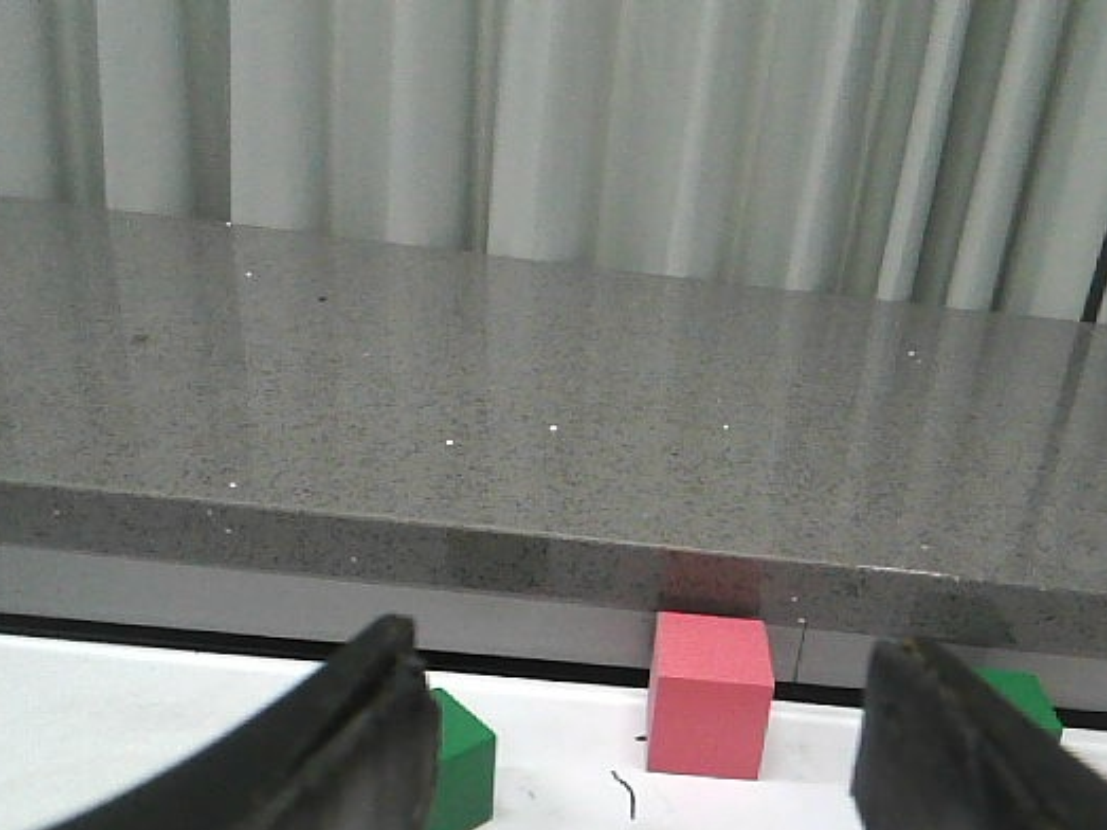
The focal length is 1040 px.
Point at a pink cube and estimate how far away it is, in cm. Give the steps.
Location: (712, 687)
Edges: (704, 773), (718, 619)
Size in the image = √((718 - 704)² + (773 - 619)²) = 155 px
True size ≈ 8.0 cm
Depth = focal length · true size / size in the image = 1040 · 8.0 / 155 = 53.7 cm
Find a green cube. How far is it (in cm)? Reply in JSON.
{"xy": [466, 756], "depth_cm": 47.0}
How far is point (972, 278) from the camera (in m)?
1.17
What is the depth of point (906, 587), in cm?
57.8
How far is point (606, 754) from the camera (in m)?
0.55
